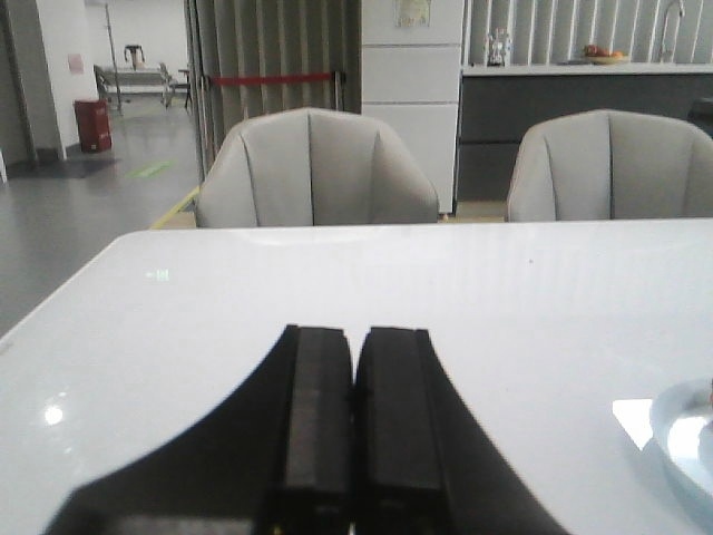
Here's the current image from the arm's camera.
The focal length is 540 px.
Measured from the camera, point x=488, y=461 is 0.078 metres away.
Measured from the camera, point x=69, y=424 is 0.440 metres away.
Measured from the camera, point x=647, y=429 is 0.424 metres away.
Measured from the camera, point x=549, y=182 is 1.089 metres away.
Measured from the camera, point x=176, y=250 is 0.821 metres away.
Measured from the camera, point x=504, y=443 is 0.412 metres away.
